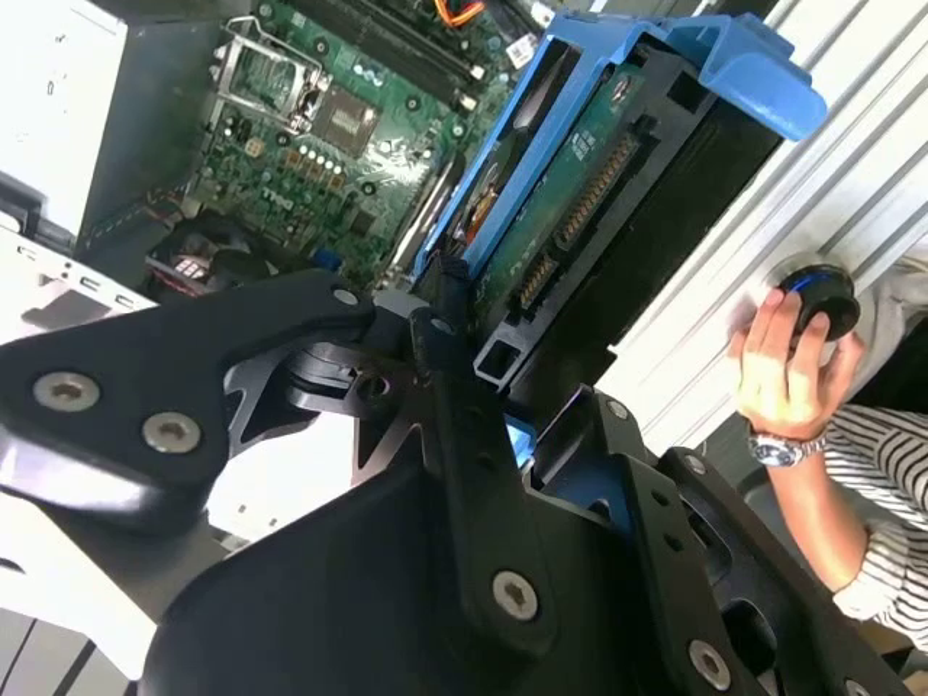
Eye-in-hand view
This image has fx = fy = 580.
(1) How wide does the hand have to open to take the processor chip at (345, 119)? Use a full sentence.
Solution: The processor chip at (345, 119) is approximately 4.2 centimetres in width.
